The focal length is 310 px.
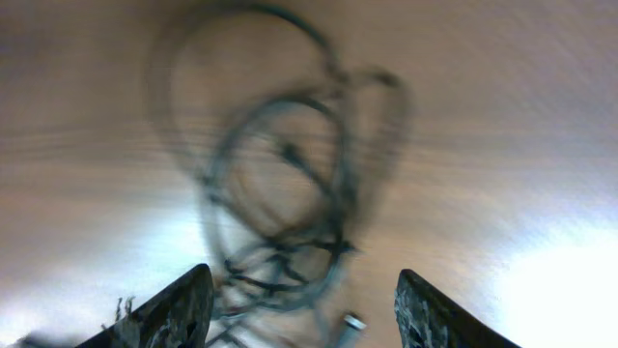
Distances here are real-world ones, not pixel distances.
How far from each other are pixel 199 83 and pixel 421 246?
232 millimetres

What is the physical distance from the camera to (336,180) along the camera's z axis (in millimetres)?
253

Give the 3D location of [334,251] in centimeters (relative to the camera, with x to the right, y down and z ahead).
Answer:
(2.4, 6.8, 27.0)

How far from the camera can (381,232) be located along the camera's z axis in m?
0.25

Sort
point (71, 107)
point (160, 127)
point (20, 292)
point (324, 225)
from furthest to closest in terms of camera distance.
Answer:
point (20, 292) > point (71, 107) > point (160, 127) > point (324, 225)

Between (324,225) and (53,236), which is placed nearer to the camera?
(324,225)

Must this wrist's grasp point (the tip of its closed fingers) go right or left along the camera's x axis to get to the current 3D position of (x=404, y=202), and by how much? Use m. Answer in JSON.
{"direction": "right", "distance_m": 0.074}

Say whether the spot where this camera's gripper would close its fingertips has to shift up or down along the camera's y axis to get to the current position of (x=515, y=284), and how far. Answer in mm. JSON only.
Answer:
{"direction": "down", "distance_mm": 45}

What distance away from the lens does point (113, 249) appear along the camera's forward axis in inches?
15.25

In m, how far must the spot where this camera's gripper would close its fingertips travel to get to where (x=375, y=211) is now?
0.16

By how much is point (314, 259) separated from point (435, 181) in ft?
0.41

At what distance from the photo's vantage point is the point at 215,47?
26.4 cm

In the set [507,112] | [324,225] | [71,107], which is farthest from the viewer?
[71,107]

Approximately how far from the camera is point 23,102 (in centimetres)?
38.1

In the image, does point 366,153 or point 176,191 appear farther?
point 176,191

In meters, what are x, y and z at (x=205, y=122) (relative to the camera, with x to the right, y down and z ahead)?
(-0.093, -0.046, 0.287)

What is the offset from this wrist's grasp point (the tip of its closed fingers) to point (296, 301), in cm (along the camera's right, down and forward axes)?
(-0.9, 8.8, 20.5)

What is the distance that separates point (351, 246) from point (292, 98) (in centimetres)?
13.1

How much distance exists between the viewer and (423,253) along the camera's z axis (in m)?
0.24

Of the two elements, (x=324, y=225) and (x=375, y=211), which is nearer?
(x=375, y=211)

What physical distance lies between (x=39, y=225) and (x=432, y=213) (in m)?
0.51

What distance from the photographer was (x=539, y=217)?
0.675 feet

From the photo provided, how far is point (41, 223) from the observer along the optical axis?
43.4cm

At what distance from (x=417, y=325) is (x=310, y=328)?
25.2cm

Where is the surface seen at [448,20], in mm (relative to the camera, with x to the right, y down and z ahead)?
(90, -96, 197)

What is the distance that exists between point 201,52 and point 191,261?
215mm

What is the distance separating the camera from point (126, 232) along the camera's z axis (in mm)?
369
